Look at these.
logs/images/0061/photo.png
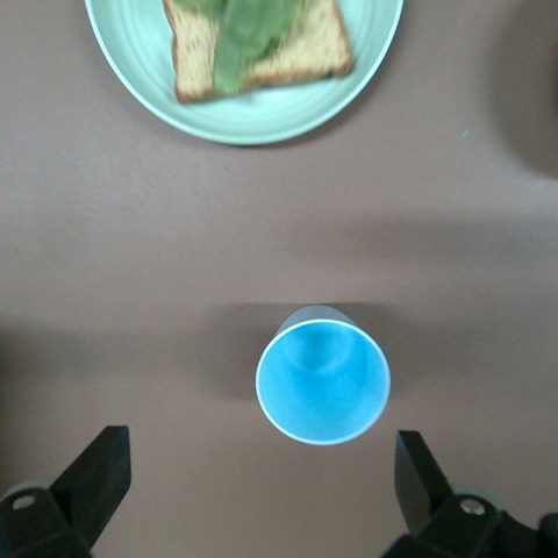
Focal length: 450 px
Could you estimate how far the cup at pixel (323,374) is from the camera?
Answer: 34.3 centimeters.
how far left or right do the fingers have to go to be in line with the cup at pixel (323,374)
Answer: 3.4 centimeters right.
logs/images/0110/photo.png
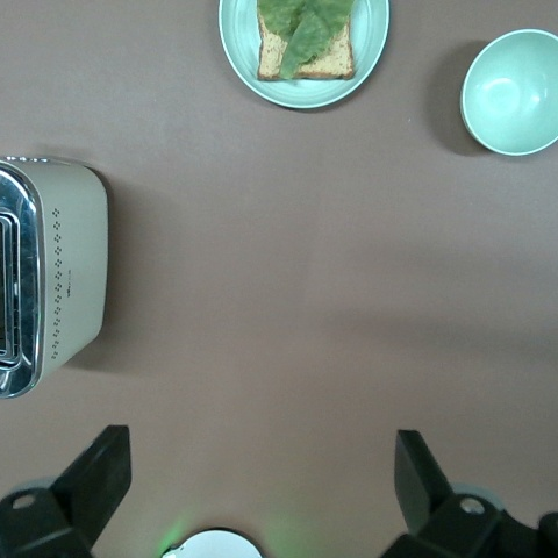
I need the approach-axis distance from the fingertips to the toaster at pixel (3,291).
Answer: 29.3 centimeters.
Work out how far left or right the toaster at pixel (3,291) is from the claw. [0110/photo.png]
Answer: 28.3 centimeters left.
